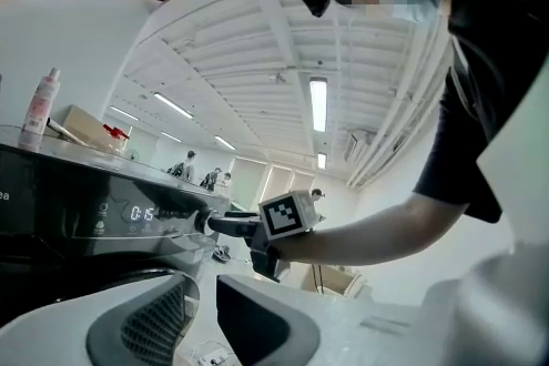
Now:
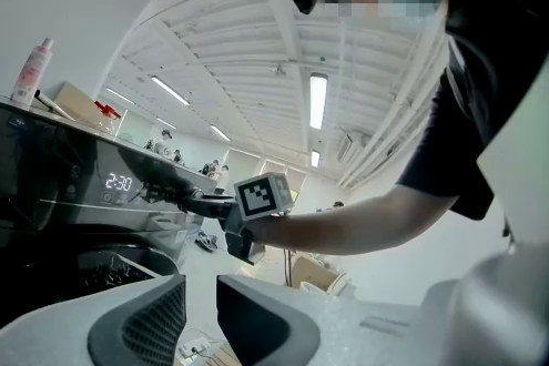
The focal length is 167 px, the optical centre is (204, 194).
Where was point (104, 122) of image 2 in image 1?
[114, 144]
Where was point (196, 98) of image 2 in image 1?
[199, 110]
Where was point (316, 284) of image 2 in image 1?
[332, 288]
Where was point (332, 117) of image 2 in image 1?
[335, 118]
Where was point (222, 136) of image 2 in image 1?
[227, 146]
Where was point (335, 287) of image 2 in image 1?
[351, 290]
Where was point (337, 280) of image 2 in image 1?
[353, 282]
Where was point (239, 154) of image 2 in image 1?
[245, 162]
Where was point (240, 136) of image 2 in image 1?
[245, 145]
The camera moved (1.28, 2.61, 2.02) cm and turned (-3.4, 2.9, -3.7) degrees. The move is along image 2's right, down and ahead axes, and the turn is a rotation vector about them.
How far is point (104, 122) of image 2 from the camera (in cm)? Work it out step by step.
In image 1: (114, 144)
Lens distortion: too large to triangulate
Estimated depth ~ 84.6 cm
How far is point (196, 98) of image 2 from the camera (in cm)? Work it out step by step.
In image 1: (199, 110)
Lens distortion: too large to triangulate
Estimated depth ~ 404.4 cm
